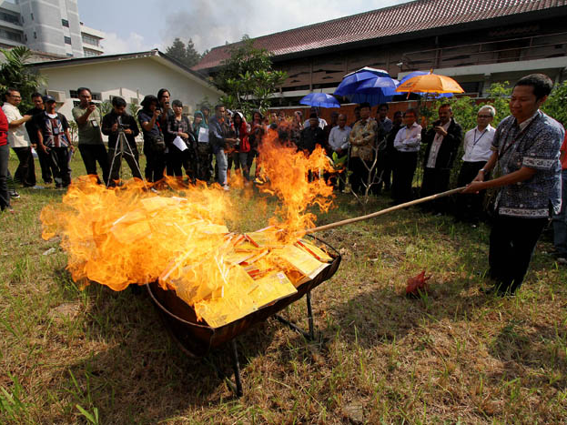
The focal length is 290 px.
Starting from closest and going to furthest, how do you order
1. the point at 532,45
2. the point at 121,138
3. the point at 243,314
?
the point at 243,314 → the point at 121,138 → the point at 532,45

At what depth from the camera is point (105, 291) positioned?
10.6 ft

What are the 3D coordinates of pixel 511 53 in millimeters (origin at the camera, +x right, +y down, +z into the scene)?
(12749, -8884, 16051)

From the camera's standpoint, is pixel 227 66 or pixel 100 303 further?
pixel 227 66

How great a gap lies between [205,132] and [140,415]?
21.3ft

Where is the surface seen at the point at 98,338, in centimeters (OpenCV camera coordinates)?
(-167, 114, 265)

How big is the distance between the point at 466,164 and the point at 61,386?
6391 millimetres

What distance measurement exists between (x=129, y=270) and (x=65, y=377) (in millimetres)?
1049

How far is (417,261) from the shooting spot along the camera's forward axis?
13.1 feet

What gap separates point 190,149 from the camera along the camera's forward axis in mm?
7355

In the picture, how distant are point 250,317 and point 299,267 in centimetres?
62

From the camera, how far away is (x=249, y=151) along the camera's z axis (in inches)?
345

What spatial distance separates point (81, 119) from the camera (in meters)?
6.03

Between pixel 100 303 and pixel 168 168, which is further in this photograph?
pixel 168 168

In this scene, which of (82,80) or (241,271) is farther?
(82,80)

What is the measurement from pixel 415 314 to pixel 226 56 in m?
29.6

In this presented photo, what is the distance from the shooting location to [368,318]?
2991 mm

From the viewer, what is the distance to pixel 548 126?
262 centimetres

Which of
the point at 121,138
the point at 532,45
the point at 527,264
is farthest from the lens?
the point at 532,45

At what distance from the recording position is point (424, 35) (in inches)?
667

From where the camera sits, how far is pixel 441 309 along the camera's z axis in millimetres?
3095

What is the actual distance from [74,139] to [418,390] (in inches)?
764

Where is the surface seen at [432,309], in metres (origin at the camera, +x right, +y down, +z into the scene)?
(1.60, 1.05, 3.10)
